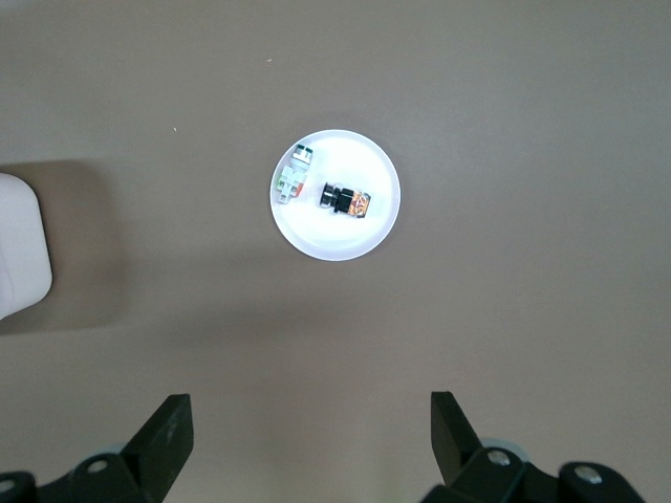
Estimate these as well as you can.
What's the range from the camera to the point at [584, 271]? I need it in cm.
60.2
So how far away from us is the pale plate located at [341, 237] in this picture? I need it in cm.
60.2
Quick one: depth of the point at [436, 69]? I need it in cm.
56.7
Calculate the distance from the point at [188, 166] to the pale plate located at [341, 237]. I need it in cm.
24.8
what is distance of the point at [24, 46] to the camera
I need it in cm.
57.5
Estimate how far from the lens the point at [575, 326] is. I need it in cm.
61.4
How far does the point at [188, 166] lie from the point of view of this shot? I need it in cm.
59.4
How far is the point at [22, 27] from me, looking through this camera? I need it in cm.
57.2
